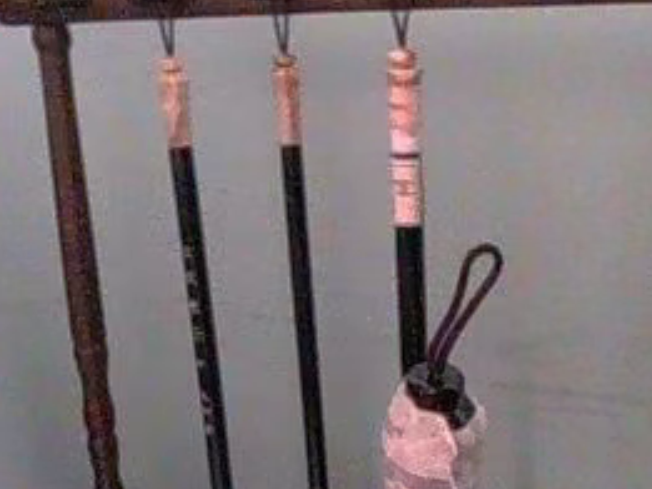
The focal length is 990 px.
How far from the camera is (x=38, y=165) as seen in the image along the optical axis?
570mm

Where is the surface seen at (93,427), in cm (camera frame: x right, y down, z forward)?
(-9.3, 7.4, 39.7)

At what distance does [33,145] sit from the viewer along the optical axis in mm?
568

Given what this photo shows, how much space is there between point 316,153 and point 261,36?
5.9 cm

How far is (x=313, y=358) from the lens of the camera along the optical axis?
324 millimetres

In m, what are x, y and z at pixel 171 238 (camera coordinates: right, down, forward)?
(-0.082, -0.003, 0.530)

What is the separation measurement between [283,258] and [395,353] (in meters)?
0.07

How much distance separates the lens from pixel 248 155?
485mm

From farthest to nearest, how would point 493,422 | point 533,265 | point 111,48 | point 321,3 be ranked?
point 111,48 > point 493,422 > point 533,265 > point 321,3

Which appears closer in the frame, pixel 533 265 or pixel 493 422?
pixel 533 265

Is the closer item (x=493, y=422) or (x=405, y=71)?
(x=405, y=71)

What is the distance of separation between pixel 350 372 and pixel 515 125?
15.5 centimetres

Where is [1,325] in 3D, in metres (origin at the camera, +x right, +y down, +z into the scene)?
(-0.205, 0.052, 0.632)

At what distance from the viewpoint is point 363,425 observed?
495 millimetres

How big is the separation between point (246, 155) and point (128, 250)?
10.5cm

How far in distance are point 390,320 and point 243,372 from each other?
0.10 meters

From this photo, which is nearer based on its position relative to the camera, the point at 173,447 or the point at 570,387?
the point at 570,387

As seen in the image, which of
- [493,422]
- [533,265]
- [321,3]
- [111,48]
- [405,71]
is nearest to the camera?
[405,71]

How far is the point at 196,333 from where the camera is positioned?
13.49 inches

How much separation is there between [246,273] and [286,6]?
223mm

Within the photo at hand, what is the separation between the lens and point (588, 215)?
15.68 inches

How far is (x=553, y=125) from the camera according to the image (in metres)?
0.40

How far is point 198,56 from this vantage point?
0.48 metres
